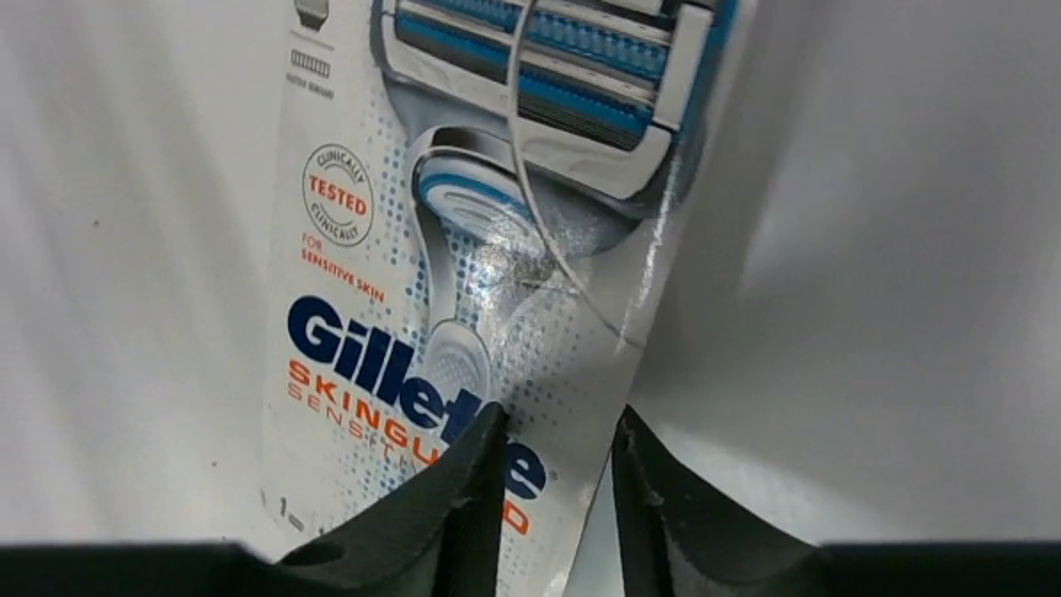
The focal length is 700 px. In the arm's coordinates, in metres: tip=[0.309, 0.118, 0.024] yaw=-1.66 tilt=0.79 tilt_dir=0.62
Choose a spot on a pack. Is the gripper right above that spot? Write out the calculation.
Pack: at (448, 279)
Spot straight below the gripper: (563, 418)
Offset right in the picture ≈ -0.031 m
Offset up in the picture ≈ 0.027 m
Picture right, in the arm's axes = (cos(yaw), sin(yaw)) = (cos(-1.66), sin(-1.66)) = (-0.089, -0.996)
Picture up, in the arm's axes = (-sin(yaw), cos(yaw)) = (0.996, -0.089)
Move = offset right × picture right + offset up × picture up = -0.031 × (-0.089, -0.996) + 0.027 × (0.996, -0.089) = (0.030, 0.028) m
Target = tip + move = (0.309, 0.118) + (0.030, 0.028) = (0.339, 0.146) m
Length of the move = √(0.030² + 0.028²) = 0.041 m
Lined up (within 0.02 m)? 0.041 ≥ 0.02, so no
